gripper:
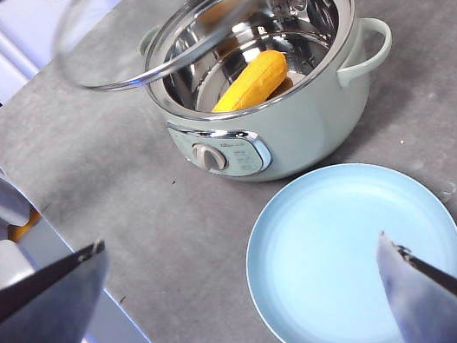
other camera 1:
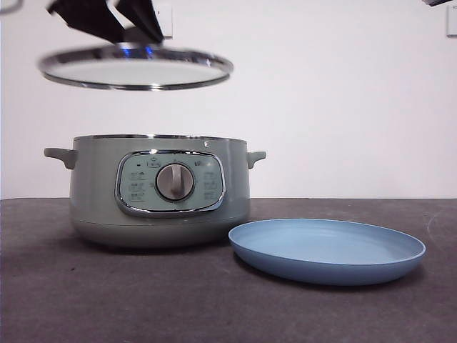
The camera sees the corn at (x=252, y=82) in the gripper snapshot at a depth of 17.7in.
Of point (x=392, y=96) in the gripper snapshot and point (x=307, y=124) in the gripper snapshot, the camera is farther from point (x=392, y=96) in the gripper snapshot.
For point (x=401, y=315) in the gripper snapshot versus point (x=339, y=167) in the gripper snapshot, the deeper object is point (x=339, y=167) in the gripper snapshot.
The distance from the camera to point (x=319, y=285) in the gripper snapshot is 14.7in.
